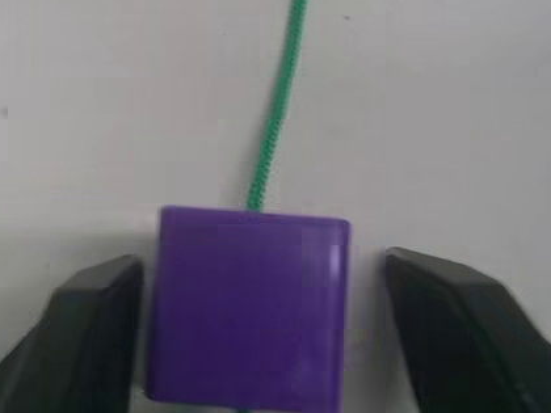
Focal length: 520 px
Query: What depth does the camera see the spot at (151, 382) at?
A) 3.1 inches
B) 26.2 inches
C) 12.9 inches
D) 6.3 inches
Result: A
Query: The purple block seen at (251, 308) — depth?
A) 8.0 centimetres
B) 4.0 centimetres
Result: A
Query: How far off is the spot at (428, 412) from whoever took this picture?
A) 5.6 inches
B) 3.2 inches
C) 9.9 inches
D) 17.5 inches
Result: B
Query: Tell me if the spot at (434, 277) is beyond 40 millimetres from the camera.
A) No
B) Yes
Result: B
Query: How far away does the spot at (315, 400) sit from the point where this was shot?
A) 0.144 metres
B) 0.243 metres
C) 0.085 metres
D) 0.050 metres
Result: C
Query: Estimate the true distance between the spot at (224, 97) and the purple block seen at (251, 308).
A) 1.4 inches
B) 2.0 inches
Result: B
